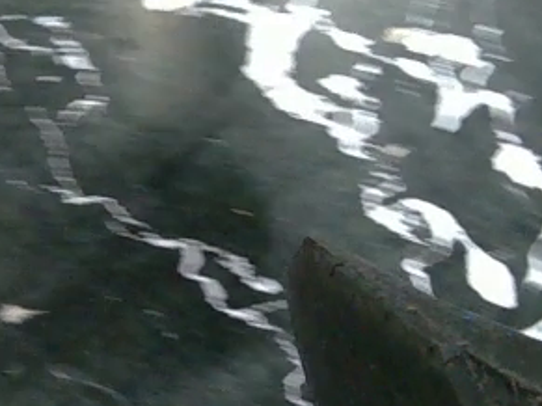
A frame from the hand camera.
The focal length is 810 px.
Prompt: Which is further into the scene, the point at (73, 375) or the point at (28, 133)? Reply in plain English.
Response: the point at (73, 375)

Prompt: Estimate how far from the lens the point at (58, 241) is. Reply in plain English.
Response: The depth is 154 mm.

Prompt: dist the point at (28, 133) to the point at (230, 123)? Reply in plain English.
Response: Best guess: 38 mm.

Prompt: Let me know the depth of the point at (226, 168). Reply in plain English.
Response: Close to 158 mm.

